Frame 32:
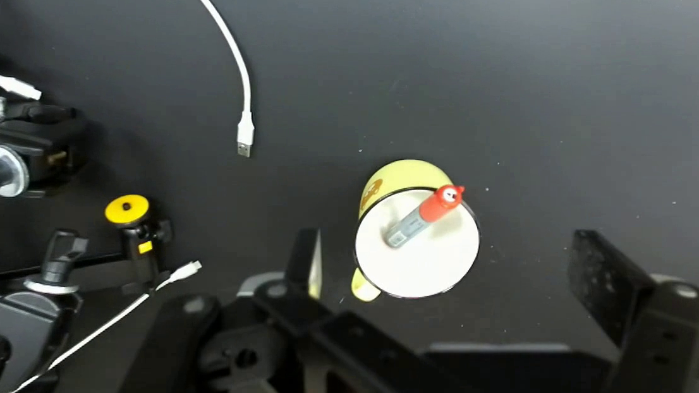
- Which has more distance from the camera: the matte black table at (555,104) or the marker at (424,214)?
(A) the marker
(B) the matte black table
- B
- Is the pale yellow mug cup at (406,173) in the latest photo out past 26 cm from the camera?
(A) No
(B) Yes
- B
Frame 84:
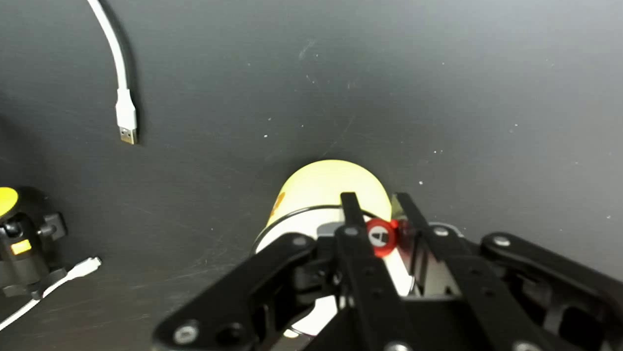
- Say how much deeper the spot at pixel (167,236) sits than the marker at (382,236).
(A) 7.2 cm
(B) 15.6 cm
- B
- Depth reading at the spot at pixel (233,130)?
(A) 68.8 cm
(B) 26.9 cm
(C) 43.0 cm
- B
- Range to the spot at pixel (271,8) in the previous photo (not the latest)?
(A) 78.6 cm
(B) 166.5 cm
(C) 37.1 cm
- C
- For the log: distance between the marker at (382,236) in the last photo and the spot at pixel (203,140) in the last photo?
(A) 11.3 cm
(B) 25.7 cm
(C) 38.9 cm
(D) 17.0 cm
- D
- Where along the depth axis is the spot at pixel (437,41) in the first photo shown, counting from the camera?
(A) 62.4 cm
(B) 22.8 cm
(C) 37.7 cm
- C
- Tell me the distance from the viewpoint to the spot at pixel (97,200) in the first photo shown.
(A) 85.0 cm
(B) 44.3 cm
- B
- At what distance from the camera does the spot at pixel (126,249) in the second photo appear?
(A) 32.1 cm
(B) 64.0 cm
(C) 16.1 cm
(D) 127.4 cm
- A
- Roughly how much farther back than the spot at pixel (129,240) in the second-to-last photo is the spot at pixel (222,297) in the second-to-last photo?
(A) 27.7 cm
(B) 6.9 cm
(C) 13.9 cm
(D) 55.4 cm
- B
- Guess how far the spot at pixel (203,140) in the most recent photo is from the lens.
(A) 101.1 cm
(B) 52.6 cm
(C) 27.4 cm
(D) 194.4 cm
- C
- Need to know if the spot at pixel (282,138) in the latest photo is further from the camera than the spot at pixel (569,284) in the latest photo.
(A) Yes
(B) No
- A
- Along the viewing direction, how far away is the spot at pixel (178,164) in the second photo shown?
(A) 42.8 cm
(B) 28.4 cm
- B
